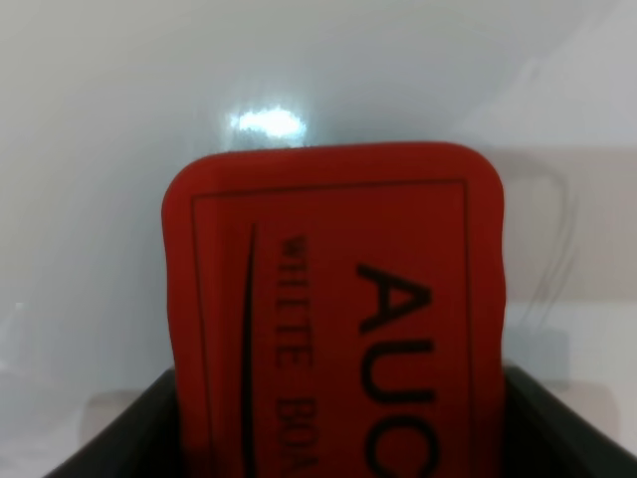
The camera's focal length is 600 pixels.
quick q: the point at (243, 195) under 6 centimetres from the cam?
no

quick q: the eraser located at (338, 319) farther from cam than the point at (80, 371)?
no

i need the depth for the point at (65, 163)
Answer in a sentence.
It's 10.9 centimetres away.

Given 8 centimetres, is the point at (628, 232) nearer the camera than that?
no

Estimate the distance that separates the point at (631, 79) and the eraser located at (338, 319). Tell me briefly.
approx 6.9 centimetres

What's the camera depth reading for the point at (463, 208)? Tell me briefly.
Roughly 8.6 centimetres from the viewpoint.

